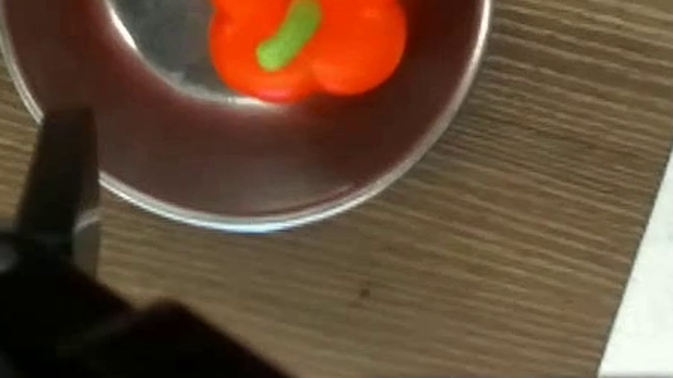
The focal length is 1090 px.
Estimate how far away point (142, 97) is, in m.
0.306
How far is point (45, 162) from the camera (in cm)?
13.7
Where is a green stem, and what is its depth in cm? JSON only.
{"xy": [279, 48], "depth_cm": 26.6}
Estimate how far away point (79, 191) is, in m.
0.132
